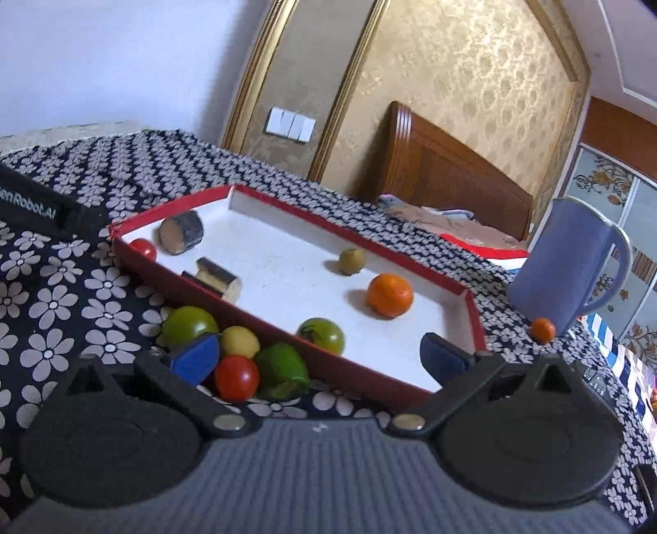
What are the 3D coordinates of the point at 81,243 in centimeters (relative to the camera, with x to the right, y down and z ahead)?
(-21.6, -1.6, 21.5)

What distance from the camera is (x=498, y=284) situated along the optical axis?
531 mm

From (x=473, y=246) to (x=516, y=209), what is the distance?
1169 mm

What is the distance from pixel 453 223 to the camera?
130.8cm

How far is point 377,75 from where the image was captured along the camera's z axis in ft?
3.599

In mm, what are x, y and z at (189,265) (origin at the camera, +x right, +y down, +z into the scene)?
(-114, 4, 252)

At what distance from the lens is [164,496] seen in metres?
0.033

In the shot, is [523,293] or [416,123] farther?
[416,123]

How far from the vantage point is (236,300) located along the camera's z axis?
0.220 metres

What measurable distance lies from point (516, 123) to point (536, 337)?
195.4cm

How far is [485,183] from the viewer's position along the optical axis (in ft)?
5.380

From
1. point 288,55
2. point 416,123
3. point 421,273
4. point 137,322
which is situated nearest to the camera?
point 137,322

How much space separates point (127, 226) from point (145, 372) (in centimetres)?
20.0

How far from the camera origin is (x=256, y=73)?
85.6 centimetres

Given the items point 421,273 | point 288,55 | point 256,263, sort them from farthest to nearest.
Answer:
point 288,55, point 421,273, point 256,263

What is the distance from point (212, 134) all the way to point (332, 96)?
466mm

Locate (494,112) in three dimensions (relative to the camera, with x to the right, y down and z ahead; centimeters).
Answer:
(107.4, -90.8, 149.3)

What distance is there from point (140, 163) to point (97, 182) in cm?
12.6

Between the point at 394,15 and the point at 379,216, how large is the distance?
1026 millimetres

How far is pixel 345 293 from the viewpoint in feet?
0.988

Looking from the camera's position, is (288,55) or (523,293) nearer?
(523,293)

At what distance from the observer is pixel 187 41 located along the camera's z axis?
0.763 m
